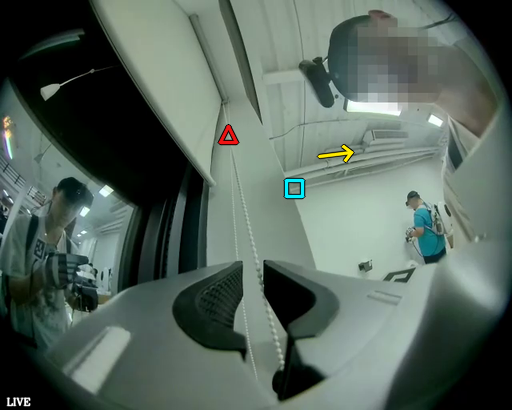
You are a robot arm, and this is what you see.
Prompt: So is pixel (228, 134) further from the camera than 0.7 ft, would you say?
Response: yes

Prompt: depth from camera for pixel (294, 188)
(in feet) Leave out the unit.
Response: 7

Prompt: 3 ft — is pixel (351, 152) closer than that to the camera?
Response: no

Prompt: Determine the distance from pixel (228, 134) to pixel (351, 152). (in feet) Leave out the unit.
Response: 8

